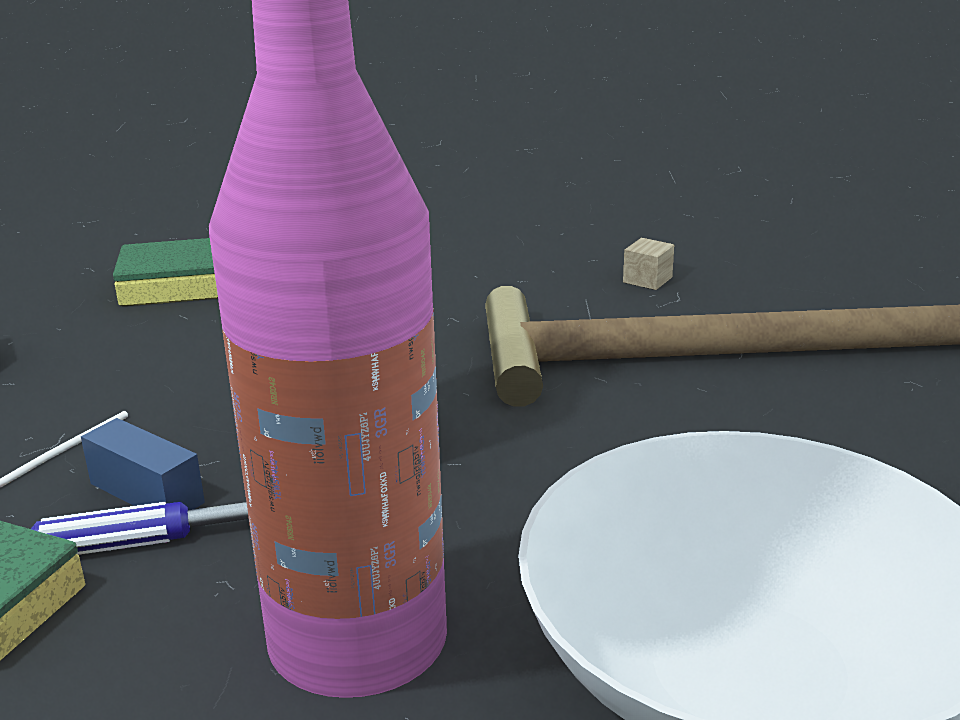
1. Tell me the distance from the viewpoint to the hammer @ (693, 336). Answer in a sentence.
From the viewpoint of this photo, the hammer @ (693, 336) is 0.680 m away.
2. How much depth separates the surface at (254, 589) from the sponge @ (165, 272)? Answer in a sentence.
From the viewpoint, the sponge @ (165, 272) is farther than the surface at (254, 589) by approximately 0.262 m.
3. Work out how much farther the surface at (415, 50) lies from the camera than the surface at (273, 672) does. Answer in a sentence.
Measured from the camera, the surface at (415, 50) sits behind the surface at (273, 672) by 0.999 m.
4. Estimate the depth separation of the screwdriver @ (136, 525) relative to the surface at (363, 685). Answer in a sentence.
The depth of the screwdriver @ (136, 525) exceeds that of the surface at (363, 685) by 0.083 m.
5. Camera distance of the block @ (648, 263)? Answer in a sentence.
From the look of it, the block @ (648, 263) is 0.778 m from the camera.
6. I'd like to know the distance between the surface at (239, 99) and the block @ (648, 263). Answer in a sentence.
Measured in 3D, the distance from the surface at (239, 99) to the block @ (648, 263) is 0.655 m.
